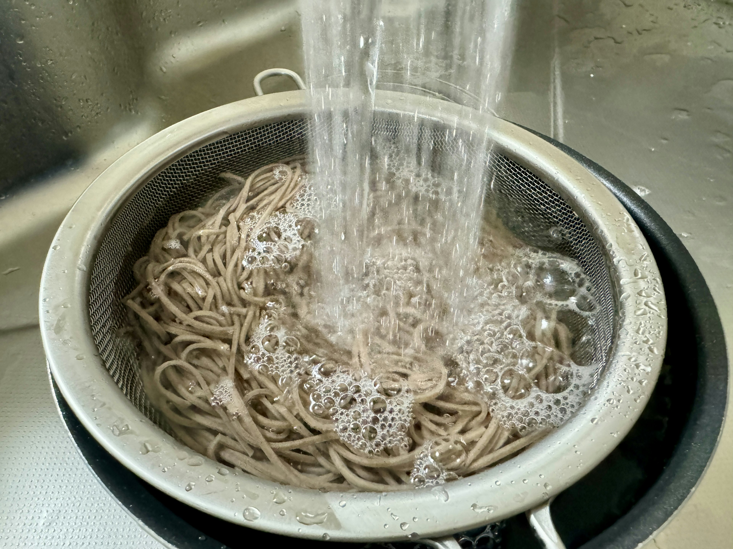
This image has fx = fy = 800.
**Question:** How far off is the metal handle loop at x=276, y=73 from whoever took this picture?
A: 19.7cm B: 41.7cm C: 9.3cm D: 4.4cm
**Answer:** B: 41.7cm

